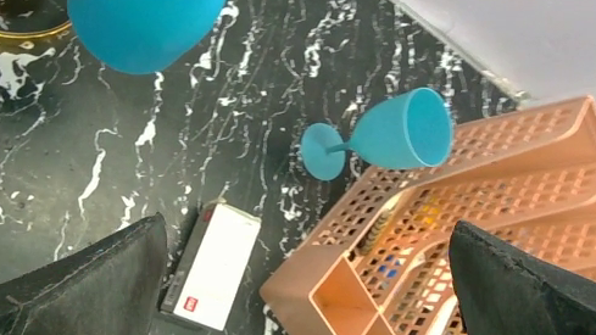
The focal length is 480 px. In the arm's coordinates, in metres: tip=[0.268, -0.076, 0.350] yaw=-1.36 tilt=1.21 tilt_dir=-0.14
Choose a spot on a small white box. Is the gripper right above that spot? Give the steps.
Small white box: pixel (200, 297)
Spot straight below the gripper: (43, 251)
Error right in the image ~ 0.128 m
Error up in the image ~ -0.041 m
Image right, in the arm's axes = (cos(yaw), sin(yaw)) = (cos(-1.36), sin(-1.36)) = (0.209, -0.978)
Image up, in the arm's axes = (-sin(yaw), cos(yaw)) = (0.978, 0.209)
Move = error right * image right + error up * image up = 0.128 * (0.209, -0.978) + (-0.041) * (0.978, 0.209) = (-0.013, -0.134) m
New position = tip + move = (0.268, -0.076) + (-0.013, -0.134) = (0.255, -0.210) m
Distance to move = sqrt((-0.013)**2 + (-0.134)**2) = 0.135 m
Lined up (within 0.02 m)? 0.135 >= 0.02, so no
